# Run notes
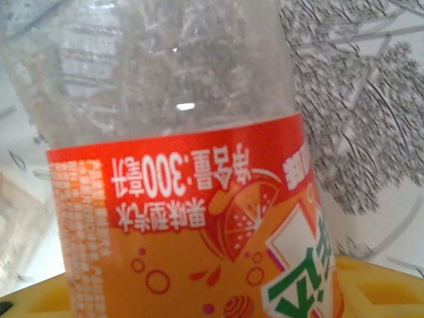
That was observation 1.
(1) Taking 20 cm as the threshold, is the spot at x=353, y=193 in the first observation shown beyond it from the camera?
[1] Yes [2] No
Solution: 2
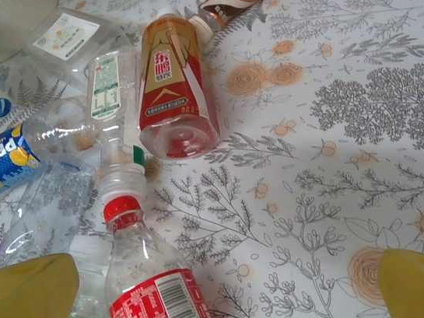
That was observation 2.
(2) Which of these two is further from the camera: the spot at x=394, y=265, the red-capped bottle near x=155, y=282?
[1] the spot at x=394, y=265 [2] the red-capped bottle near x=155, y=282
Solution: 2
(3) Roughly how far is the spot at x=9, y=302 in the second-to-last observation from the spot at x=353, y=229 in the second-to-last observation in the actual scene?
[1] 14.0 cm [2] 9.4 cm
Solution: 2
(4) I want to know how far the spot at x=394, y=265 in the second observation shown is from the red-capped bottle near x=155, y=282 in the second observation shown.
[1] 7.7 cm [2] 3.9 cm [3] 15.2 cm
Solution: 3
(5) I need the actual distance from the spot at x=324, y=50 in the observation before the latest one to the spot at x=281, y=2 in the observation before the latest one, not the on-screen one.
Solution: 2.2 cm
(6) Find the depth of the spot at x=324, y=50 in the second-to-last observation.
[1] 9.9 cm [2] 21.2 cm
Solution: 1
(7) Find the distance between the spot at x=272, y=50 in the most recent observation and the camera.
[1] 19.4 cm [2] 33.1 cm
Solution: 2
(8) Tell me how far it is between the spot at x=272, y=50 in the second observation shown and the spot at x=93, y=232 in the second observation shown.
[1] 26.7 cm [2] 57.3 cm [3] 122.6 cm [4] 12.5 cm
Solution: 1
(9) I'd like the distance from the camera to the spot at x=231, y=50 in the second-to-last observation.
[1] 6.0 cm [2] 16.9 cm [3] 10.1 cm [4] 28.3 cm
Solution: 3
